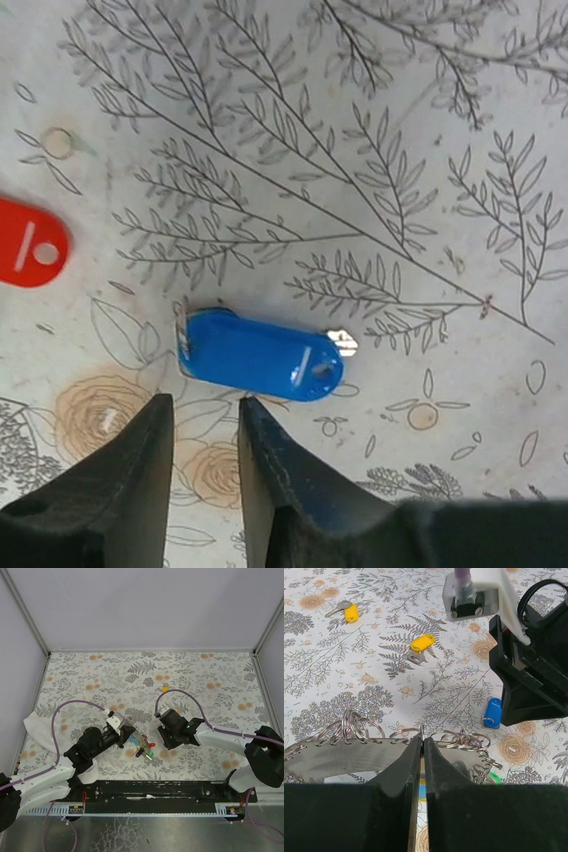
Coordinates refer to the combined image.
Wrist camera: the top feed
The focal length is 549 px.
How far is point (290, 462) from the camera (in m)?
0.095
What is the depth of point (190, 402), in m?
0.172
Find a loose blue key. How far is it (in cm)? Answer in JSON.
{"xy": [260, 355], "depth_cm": 15.8}
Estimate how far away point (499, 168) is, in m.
0.137
